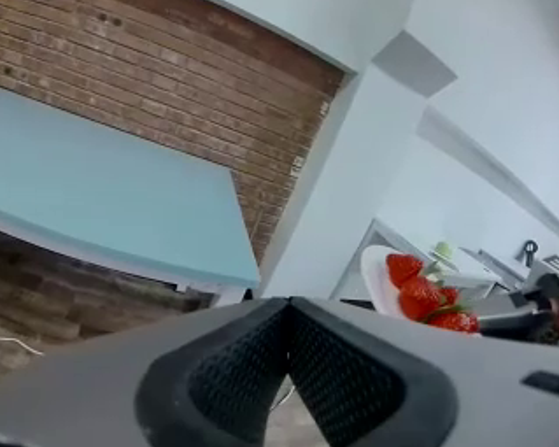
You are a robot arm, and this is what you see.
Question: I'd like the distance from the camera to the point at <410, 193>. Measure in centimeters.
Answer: Roughly 159.6 cm

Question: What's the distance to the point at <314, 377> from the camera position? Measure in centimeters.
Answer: Roughly 10.0 cm

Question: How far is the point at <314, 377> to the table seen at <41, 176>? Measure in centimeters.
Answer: Roughly 72.7 cm

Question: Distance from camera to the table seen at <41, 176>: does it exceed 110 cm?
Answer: No

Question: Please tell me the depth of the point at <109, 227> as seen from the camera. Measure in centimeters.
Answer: Roughly 50.5 cm

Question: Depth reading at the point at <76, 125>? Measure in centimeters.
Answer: Roughly 84.9 cm

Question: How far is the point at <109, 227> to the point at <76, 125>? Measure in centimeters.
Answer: Roughly 68.1 cm

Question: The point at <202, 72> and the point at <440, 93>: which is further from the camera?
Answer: The point at <440, 93>

